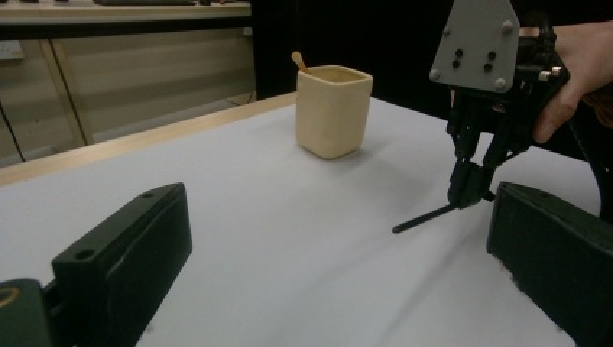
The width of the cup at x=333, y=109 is 95mm.
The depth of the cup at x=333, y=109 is 398mm.
